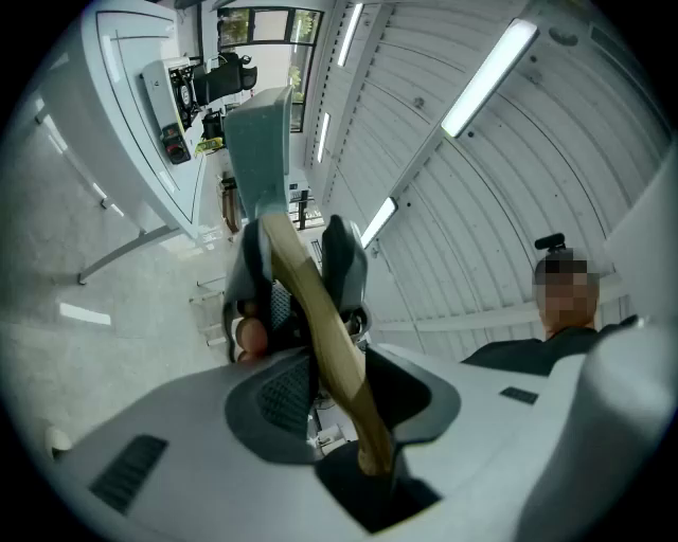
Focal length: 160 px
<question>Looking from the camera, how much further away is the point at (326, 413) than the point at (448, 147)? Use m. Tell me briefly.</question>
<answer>Close to 1.2 metres.</answer>
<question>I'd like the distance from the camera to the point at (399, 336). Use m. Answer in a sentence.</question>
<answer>I'd estimate 3.0 metres.</answer>
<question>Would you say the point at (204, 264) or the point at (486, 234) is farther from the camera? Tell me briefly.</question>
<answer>Looks like the point at (204, 264).</answer>
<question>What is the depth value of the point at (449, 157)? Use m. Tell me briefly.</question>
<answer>Around 1.3 metres.</answer>
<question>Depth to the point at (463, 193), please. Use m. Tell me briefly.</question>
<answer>Somewhere near 1.3 metres.</answer>
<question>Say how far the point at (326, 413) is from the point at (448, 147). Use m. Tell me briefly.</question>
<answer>Looks like 4.4 metres.</answer>
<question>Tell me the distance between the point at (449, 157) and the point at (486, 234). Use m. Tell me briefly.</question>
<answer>Approximately 0.9 metres.</answer>
